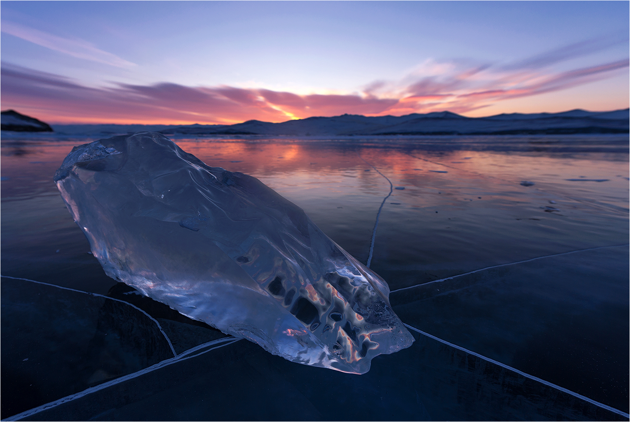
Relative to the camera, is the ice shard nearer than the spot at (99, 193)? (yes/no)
yes
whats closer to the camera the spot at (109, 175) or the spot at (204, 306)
the spot at (204, 306)
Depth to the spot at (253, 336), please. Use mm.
~496 millimetres
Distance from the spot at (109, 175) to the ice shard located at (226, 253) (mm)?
~307 millimetres
